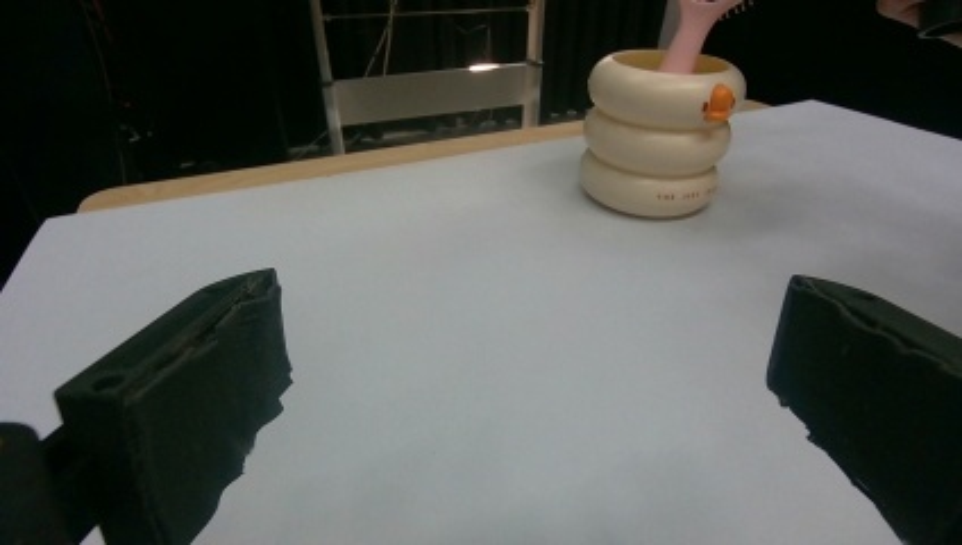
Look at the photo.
narrower than 40 millimeters, the cream holder?
Answer:
No.
the depth at the cream holder?
Answer:
Estimated at 312 millimeters.
